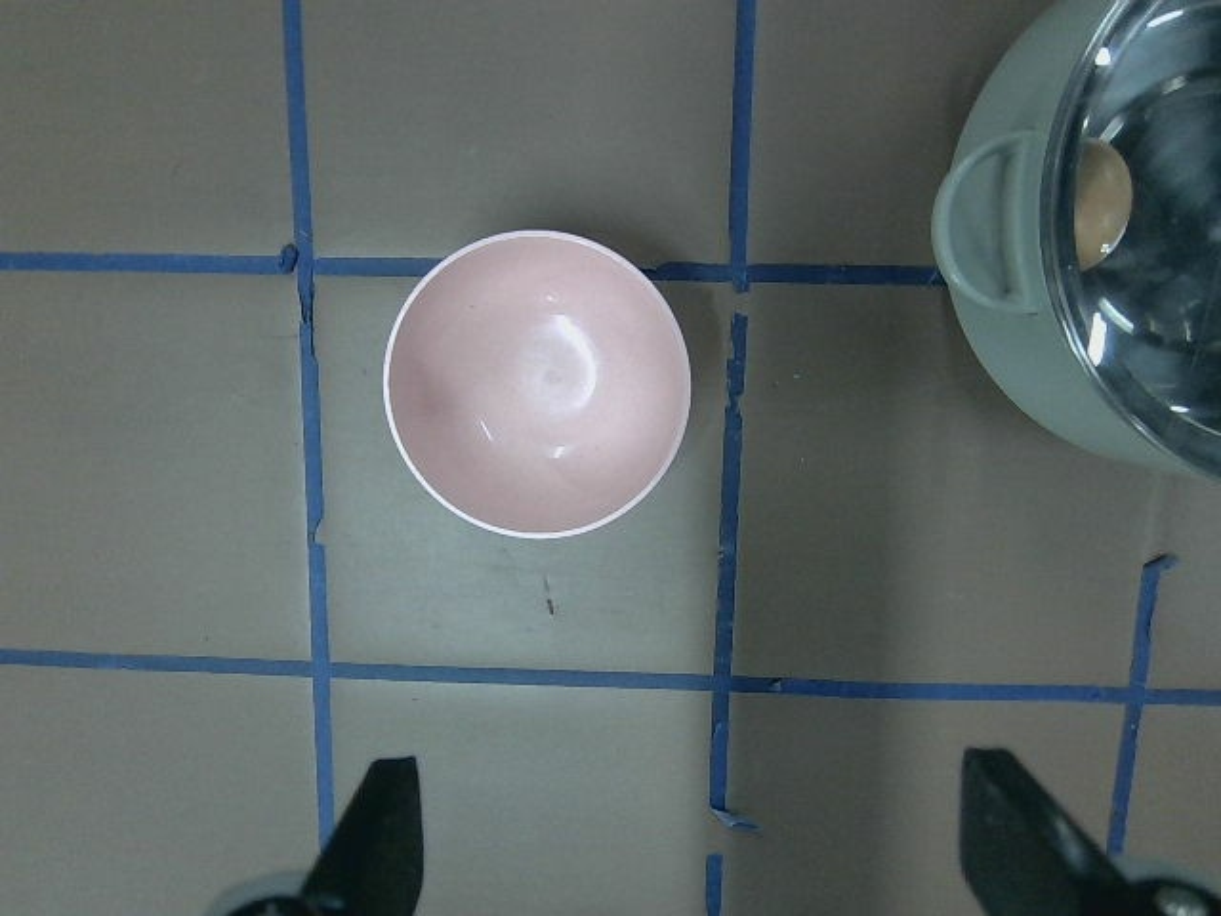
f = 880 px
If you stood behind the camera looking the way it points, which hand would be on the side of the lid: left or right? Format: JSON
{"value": "right"}
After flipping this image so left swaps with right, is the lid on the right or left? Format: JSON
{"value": "left"}
